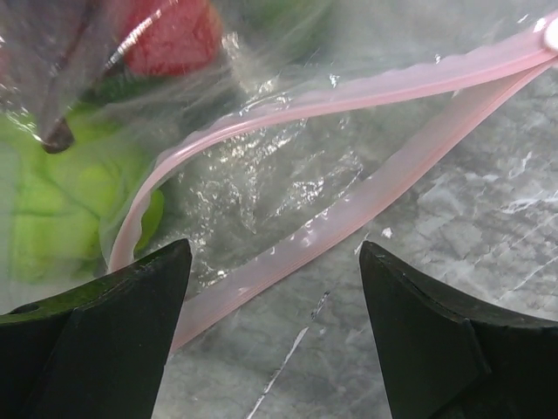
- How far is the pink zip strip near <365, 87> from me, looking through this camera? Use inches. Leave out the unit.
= 7.2
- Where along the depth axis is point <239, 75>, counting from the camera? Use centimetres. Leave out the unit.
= 18.3
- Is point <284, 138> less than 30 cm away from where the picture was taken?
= yes
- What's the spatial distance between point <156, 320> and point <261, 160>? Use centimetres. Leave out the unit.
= 9.5
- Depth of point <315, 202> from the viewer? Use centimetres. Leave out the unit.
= 17.8
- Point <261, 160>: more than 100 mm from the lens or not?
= yes
